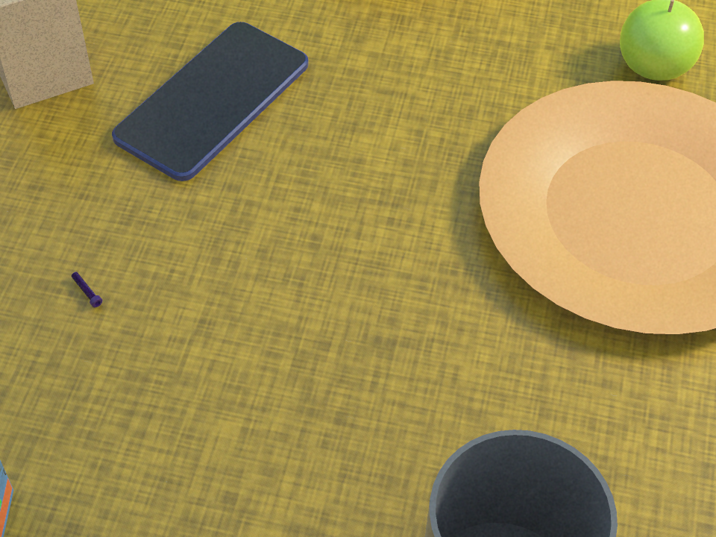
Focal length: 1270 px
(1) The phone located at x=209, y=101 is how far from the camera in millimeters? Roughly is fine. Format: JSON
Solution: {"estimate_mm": 914}
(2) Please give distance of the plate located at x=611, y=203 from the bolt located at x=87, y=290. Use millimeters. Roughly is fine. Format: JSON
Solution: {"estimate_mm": 355}
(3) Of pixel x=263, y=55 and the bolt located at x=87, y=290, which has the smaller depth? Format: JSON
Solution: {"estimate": "bolt located at x=87, y=290"}
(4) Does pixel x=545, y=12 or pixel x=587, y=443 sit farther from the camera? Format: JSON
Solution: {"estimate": "pixel x=545, y=12"}
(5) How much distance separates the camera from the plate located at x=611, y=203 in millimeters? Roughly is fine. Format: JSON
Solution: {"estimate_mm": 868}
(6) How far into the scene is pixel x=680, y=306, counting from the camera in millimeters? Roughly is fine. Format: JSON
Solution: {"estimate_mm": 808}
